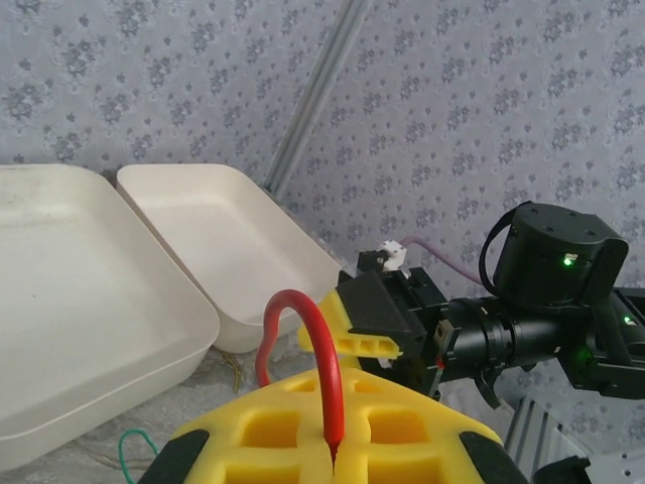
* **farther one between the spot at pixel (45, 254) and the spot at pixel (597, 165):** the spot at pixel (597, 165)
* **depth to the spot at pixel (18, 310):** 443 mm
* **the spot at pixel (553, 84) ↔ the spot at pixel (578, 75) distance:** 36 mm
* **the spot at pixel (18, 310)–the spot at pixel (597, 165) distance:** 837 mm
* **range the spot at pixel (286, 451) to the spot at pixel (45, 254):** 587 mm
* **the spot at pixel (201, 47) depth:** 620 mm
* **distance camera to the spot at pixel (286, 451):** 59 mm
